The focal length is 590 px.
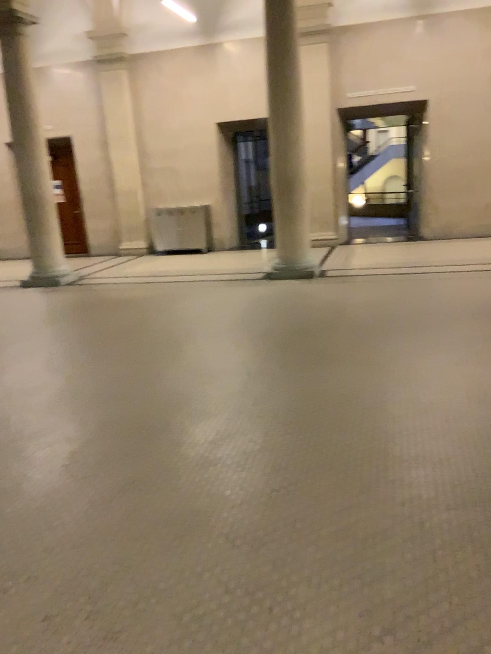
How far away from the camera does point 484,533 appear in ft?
8.31

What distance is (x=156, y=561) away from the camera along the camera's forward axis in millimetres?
2497

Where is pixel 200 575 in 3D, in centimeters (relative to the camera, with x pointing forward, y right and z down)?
(239, -18, 100)

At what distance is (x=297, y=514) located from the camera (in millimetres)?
2764

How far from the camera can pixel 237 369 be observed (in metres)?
4.89

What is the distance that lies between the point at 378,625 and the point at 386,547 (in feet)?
1.48

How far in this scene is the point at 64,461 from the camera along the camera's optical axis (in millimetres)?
3471

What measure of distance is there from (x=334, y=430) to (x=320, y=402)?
0.46 meters

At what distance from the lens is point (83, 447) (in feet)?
11.9

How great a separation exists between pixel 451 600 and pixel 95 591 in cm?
135

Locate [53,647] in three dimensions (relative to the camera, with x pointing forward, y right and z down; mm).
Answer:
(2069, -667, 1115)

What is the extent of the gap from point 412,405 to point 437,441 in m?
0.54

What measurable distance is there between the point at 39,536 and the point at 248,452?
1201mm

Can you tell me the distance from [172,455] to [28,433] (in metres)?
1.10

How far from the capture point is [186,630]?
2.10 metres

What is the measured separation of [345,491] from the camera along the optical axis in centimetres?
293

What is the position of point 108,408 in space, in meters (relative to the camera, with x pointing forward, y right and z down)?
(4.24, -0.97, 0.58)

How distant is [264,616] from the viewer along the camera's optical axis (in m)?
2.14
